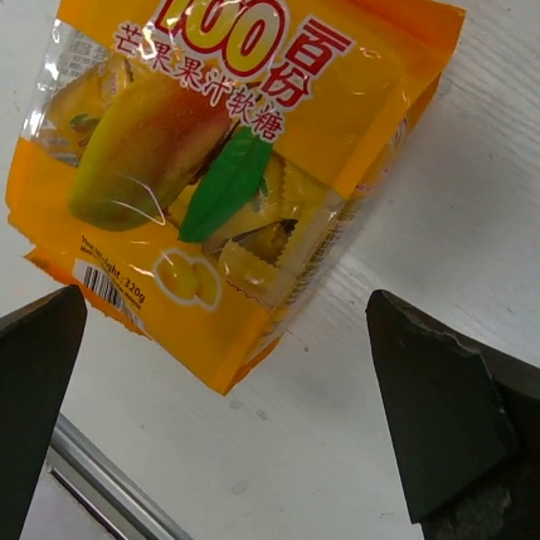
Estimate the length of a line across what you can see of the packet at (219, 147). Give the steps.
True size: about 13.3 cm
Opposite edges: (42, 70), (359, 209)
Size in the image = sqrt((359 - 42)^2 + (209 - 70)^2) = 346 px
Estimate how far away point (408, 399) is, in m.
0.114
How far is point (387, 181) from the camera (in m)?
0.212
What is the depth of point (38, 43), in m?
0.265
